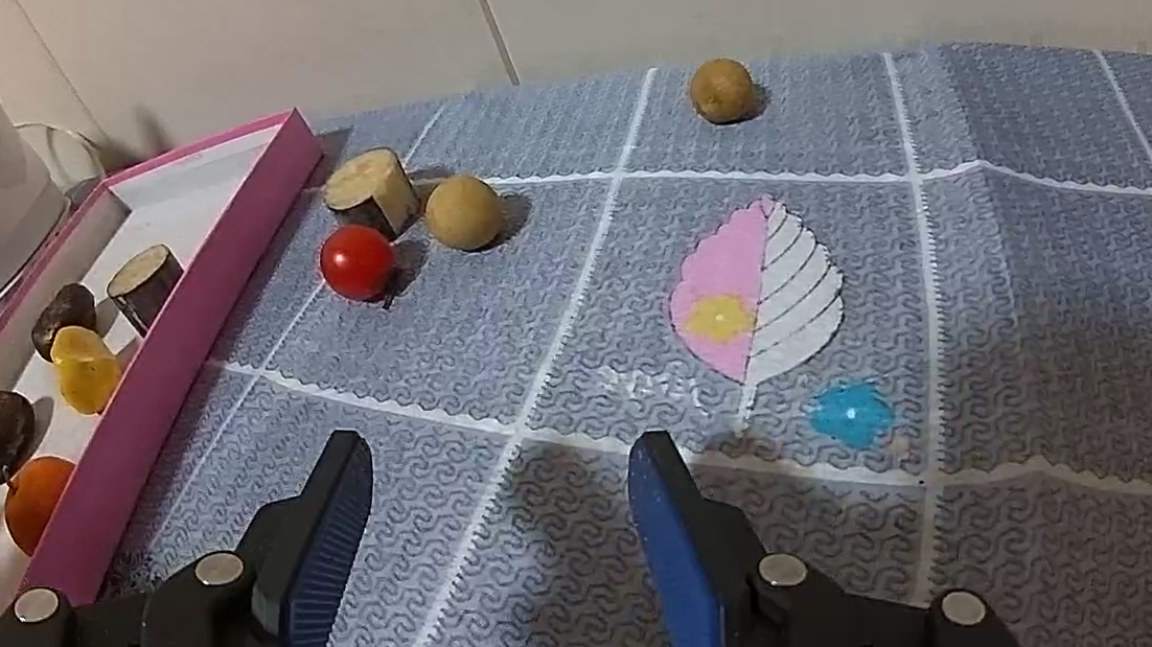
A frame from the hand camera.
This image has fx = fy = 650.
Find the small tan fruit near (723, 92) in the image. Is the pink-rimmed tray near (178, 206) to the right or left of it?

left

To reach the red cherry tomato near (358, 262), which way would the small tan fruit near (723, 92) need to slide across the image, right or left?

left

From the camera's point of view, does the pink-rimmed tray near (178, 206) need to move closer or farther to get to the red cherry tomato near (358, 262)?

closer

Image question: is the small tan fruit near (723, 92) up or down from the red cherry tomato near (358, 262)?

up

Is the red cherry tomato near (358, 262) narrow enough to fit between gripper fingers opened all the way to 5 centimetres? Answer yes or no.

Yes.

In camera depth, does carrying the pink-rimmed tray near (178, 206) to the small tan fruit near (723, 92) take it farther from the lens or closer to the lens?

closer

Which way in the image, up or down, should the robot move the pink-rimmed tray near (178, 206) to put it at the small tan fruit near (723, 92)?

up

